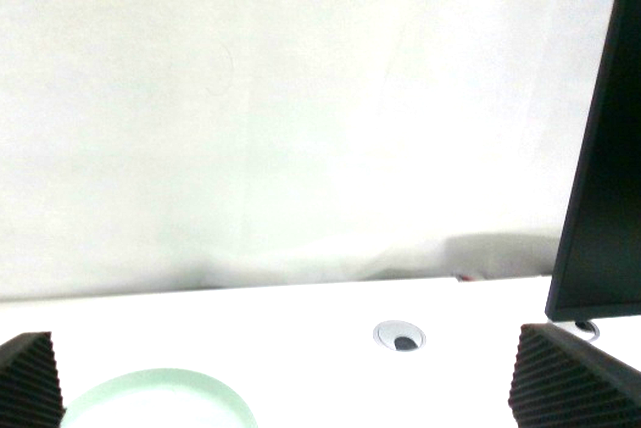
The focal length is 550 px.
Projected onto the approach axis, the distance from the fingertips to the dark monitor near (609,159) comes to 307 mm.
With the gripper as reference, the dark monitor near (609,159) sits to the right.
